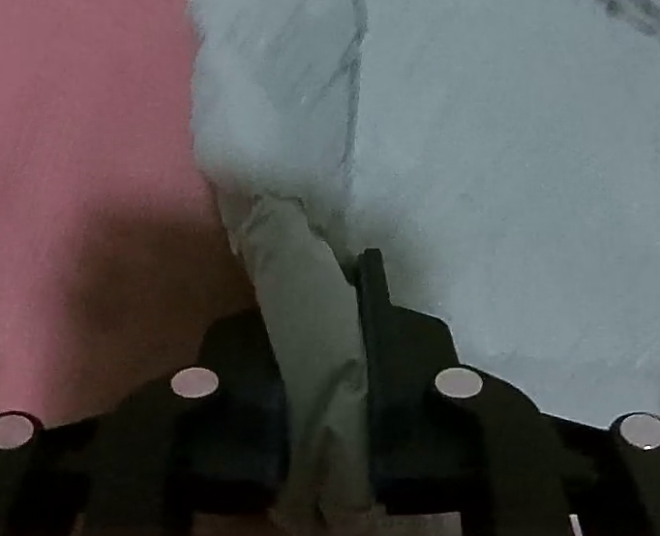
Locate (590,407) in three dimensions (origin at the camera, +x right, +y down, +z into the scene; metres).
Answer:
(0.092, 0.054, 0.196)

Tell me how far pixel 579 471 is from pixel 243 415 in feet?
0.154

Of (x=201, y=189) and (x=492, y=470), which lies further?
(x=201, y=189)

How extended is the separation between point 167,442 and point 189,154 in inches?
4.24

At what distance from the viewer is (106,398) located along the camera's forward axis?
0.443 feet

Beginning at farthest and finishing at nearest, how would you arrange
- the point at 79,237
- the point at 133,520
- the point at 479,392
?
the point at 79,237 > the point at 479,392 > the point at 133,520

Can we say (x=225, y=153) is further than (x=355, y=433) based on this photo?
Yes

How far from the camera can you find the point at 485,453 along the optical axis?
7.1cm

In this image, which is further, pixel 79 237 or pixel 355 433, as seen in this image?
pixel 79 237

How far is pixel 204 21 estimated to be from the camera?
17.5cm

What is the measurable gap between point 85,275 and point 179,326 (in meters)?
0.027

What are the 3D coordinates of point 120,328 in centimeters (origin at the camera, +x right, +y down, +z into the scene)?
(-5.1, 1.7, 14.1)

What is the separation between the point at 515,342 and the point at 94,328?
130mm

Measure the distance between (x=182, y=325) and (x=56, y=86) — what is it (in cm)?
7.4

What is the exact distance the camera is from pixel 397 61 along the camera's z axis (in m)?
0.207

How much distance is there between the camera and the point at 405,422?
8.1cm

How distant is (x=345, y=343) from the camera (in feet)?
0.319

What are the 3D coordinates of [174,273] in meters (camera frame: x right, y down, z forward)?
(-0.040, 0.002, 0.152)

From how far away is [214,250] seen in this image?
160mm

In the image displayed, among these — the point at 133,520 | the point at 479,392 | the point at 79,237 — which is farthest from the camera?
the point at 79,237

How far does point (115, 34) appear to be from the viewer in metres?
0.160

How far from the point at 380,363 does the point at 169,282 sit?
7.8 centimetres

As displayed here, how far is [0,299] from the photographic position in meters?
0.126
